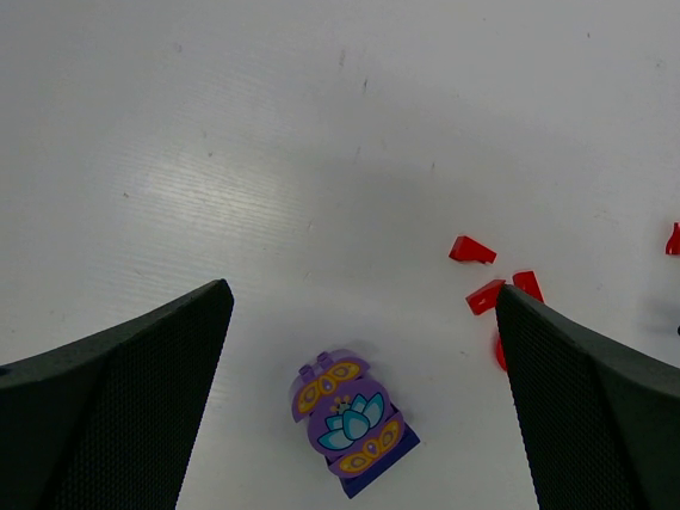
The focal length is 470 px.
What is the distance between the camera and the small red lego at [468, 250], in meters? 0.376
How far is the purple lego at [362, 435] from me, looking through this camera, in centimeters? 32.8
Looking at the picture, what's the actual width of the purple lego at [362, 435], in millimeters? 62
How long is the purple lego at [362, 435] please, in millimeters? 90
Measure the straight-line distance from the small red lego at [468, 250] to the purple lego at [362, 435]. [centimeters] 16.1
